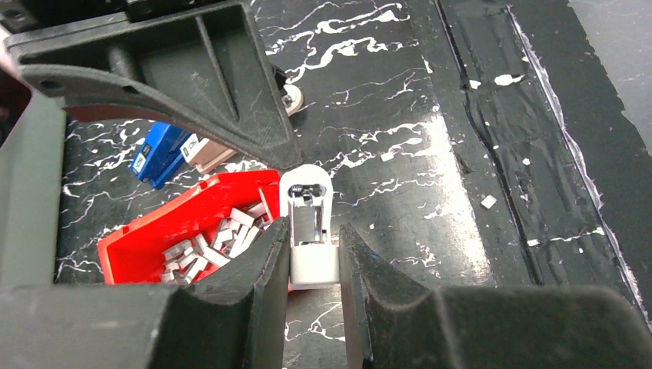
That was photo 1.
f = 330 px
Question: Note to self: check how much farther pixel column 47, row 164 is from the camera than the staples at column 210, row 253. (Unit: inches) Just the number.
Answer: 2.7

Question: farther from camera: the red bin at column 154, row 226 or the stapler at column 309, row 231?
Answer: red bin

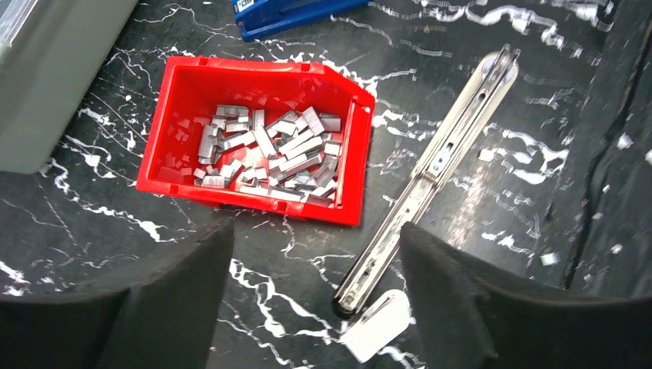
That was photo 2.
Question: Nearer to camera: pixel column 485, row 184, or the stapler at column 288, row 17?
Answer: pixel column 485, row 184

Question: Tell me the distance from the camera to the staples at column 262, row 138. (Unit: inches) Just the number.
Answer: 13.2

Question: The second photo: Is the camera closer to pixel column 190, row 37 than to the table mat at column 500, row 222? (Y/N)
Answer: N.

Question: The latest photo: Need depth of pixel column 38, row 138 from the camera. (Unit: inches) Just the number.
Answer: 13.5

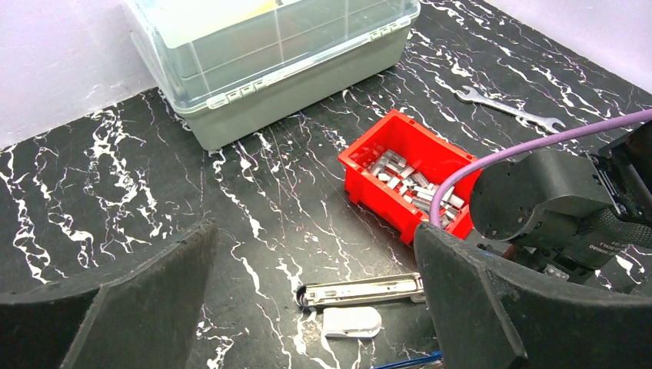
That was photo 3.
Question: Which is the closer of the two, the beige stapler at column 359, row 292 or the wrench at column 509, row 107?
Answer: beige stapler

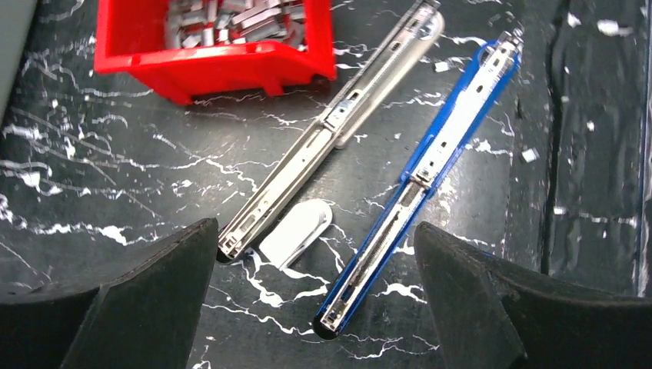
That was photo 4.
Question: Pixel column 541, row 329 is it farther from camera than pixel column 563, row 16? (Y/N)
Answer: N.

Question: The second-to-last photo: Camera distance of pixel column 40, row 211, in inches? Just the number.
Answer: 18.6

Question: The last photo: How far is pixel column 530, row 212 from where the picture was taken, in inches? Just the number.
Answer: 10.8

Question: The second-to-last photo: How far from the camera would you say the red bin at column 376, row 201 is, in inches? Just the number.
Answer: 17.1

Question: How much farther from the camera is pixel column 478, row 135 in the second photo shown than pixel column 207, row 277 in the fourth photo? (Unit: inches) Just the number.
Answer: 6.9

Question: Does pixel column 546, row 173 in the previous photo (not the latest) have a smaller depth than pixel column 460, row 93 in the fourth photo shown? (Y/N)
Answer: Y.

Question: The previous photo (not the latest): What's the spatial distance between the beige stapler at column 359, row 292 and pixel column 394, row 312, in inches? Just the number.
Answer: 2.0

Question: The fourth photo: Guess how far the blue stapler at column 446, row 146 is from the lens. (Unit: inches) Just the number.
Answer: 10.2

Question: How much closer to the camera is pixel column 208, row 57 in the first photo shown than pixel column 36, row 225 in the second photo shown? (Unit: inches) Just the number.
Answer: 8.1

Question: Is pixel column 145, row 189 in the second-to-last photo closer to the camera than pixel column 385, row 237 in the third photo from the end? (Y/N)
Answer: N.

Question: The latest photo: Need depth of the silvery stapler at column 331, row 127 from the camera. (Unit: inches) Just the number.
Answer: 10.8

